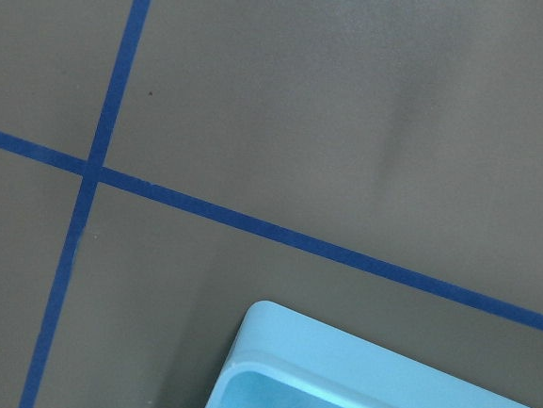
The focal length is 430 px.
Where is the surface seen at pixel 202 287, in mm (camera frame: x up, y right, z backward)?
(-58, -47, -298)

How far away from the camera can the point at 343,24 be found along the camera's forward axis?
27.4 cm

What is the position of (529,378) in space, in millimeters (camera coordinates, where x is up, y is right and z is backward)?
(-120, 177, -299)

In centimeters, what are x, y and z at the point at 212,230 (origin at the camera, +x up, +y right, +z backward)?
(-1.8, -4.0, -29.2)

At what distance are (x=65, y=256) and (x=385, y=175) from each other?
0.22 metres

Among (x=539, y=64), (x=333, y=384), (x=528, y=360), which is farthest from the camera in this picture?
(x=528, y=360)

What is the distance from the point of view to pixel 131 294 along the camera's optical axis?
30.0 centimetres

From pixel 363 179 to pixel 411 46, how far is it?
0.09 metres

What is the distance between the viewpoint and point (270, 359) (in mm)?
217

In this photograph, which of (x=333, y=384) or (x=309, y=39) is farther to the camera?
(x=309, y=39)

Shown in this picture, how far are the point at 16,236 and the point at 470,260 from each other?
0.31 m

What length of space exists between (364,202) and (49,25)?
0.23 m

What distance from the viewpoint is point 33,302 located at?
0.994ft

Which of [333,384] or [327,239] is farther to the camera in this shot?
[327,239]

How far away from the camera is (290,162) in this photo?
28.5cm

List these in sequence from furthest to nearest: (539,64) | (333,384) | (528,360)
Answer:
(528,360) > (539,64) > (333,384)

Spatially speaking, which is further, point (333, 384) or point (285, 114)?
point (285, 114)

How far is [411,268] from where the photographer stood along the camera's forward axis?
0.29 meters

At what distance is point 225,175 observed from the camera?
0.29 meters

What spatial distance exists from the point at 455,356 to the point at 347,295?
8.6cm

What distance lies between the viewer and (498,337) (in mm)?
296

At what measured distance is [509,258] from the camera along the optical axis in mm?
289

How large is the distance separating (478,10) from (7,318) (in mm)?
376
